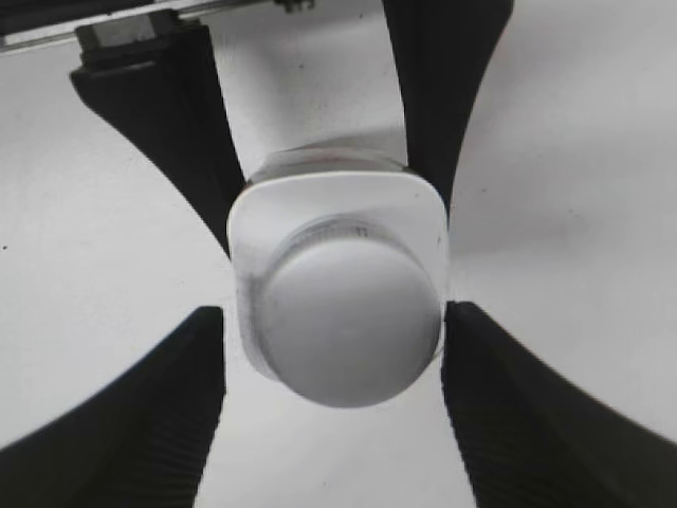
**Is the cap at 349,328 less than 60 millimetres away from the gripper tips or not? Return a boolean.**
True

